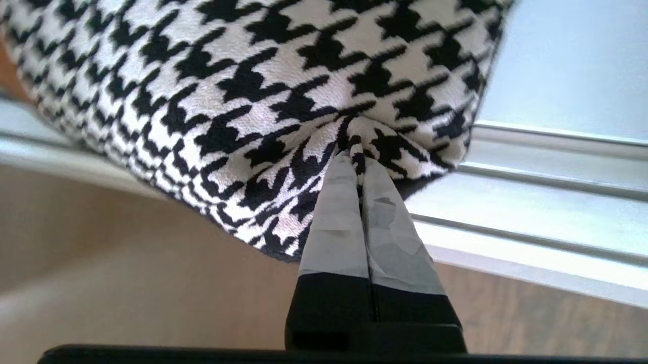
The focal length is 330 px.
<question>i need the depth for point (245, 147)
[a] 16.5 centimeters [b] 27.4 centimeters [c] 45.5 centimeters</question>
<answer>[a]</answer>
